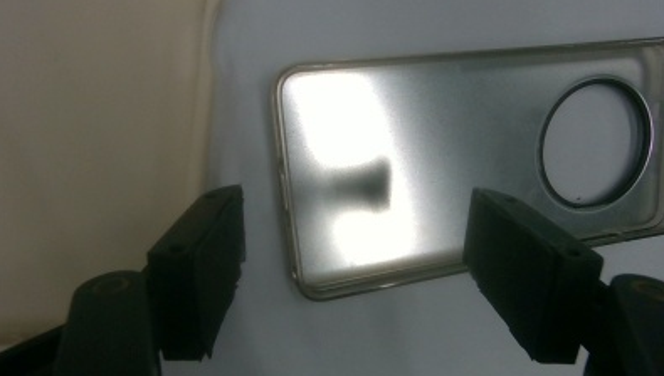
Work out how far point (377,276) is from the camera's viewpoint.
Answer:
I'd estimate 13.5 centimetres.
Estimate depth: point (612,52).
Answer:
Depth: 14.2 centimetres.
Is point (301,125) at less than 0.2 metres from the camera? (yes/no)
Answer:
yes
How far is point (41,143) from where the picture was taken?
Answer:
Point (41,143) sits about 9.9 centimetres away.
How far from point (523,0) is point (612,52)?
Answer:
Looks like 4.4 centimetres.
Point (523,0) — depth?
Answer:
It's roughly 12.9 centimetres from the lens.
